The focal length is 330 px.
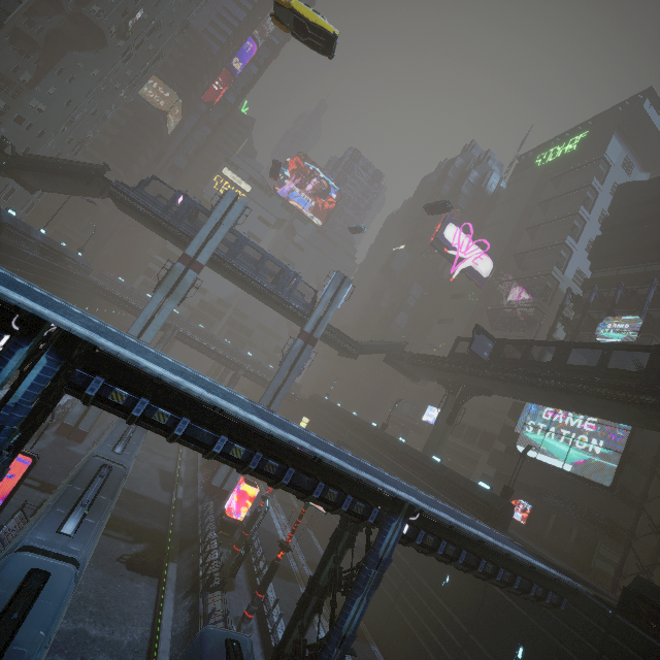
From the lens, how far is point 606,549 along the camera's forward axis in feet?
86.7

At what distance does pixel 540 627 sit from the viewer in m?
17.9

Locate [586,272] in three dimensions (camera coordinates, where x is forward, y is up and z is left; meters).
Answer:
(53.81, 9.33, -41.79)

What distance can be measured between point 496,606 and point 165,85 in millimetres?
103150

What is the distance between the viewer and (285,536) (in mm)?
33625

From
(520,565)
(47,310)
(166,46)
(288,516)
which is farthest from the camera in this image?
(166,46)

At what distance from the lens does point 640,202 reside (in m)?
39.7

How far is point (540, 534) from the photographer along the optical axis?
29.5m

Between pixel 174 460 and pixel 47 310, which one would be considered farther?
pixel 174 460

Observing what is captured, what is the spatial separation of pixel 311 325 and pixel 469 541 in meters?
25.4

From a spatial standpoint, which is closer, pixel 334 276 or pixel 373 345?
pixel 334 276

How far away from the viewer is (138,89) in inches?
2406

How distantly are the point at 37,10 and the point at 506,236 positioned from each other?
81.2 metres

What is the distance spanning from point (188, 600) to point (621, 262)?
52.4m

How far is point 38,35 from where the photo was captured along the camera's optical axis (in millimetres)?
45156

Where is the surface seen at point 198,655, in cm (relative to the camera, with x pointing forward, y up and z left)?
(1188, -1171, 473)

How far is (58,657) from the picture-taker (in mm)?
14055

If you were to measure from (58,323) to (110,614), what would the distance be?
1770cm

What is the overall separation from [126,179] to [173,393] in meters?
88.4

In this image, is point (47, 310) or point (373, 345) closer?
point (47, 310)

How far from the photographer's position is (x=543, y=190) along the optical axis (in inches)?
2485

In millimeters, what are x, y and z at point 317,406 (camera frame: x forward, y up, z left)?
(57312, -13343, 2239)

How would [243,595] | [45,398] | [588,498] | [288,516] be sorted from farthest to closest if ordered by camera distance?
1. [288,516]
2. [588,498]
3. [243,595]
4. [45,398]
